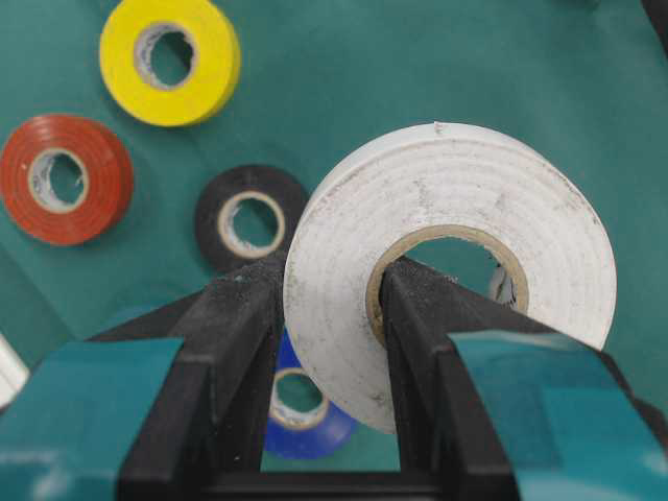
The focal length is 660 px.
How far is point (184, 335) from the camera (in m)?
0.103
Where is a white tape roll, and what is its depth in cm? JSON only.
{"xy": [434, 180], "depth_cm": 13.3}
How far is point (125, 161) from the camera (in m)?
0.385
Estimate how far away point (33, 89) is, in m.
0.393
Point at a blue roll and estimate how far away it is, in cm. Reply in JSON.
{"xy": [297, 435], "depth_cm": 38.5}
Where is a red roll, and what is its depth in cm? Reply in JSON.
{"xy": [54, 221], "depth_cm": 38.4}
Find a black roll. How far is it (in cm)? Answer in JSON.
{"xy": [242, 182], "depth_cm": 36.9}
